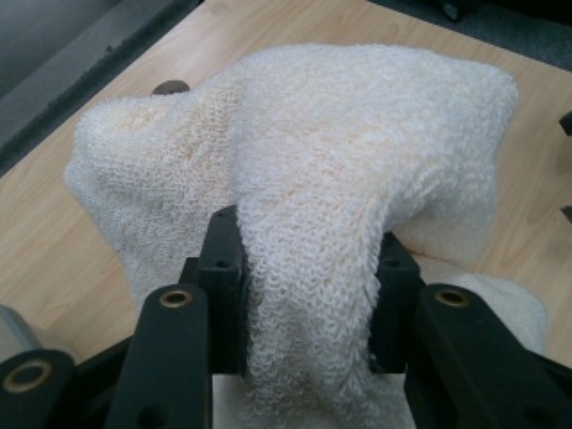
Q: What's the distance between the towel at (302, 204) and point (151, 308)?
A: 3.8 centimeters
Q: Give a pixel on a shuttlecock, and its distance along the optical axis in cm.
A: I can't tell, because I don't see any shuttlecock.
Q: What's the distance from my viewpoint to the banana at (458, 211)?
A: No banana in view, so I can't say.
Q: Point (351, 74) vs point (521, 16): is the first one nearer the camera? Yes or no?
A: Yes
